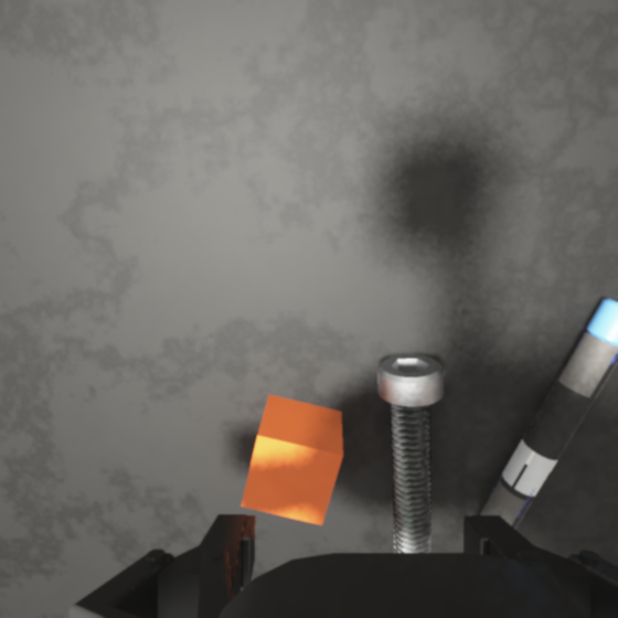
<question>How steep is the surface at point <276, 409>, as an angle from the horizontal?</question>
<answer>About 90 deg</answer>
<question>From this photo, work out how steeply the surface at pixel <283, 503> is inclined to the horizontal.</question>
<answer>About 0 deg</answer>
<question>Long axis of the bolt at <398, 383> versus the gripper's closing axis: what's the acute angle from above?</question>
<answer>About 85 deg</answer>
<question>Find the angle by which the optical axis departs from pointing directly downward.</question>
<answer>About 17 deg</answer>
